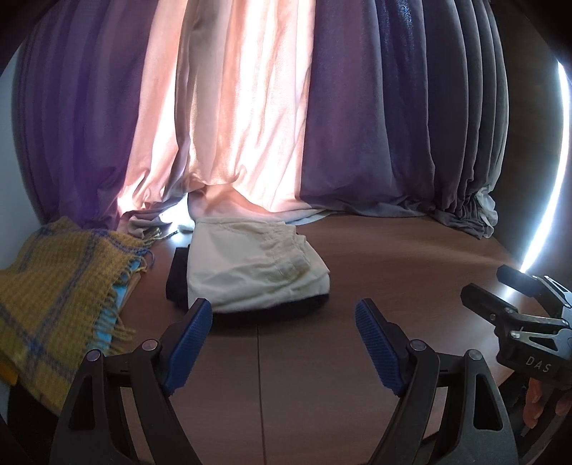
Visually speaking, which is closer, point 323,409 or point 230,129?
point 323,409

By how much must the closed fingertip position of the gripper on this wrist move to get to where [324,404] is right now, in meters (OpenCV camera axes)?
(0.053, 0.184, 0.100)

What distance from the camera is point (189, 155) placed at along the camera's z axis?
41.4 centimetres

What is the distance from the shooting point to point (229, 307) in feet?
0.93

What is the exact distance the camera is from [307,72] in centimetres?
43.6

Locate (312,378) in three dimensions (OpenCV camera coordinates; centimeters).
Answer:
(3.8, 19.5, 26.4)

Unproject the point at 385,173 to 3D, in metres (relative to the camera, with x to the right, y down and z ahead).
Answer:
(0.289, -0.190, 0.573)

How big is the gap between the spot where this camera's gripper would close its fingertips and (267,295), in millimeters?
168

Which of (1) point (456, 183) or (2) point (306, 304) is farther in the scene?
(1) point (456, 183)

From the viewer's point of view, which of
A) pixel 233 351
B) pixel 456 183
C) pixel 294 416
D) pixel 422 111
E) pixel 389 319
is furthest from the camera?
pixel 456 183

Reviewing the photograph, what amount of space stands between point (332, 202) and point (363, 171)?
0.449 feet

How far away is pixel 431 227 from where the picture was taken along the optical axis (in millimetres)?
632

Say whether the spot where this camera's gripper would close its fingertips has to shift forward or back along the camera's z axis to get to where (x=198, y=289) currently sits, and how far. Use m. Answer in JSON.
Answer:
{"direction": "forward", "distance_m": 0.156}

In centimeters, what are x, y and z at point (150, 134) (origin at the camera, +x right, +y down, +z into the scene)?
(-32.6, -25.3, 41.8)

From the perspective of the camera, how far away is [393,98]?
0.47 metres

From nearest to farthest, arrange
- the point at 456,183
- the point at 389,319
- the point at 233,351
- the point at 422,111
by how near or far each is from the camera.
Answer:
the point at 233,351 < the point at 389,319 < the point at 422,111 < the point at 456,183

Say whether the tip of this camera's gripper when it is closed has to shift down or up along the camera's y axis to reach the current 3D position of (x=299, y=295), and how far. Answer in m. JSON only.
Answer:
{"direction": "down", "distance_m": 0.043}

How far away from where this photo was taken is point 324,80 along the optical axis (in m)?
0.45

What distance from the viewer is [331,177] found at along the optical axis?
0.58 meters

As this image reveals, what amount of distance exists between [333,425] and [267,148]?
1.702ft

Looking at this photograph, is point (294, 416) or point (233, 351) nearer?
point (294, 416)

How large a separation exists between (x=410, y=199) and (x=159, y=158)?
80.8 centimetres

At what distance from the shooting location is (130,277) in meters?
0.39

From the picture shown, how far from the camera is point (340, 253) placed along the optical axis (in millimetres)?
506

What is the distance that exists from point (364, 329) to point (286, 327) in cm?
26.2

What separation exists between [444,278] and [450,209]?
376mm

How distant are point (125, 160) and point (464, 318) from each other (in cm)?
86.9
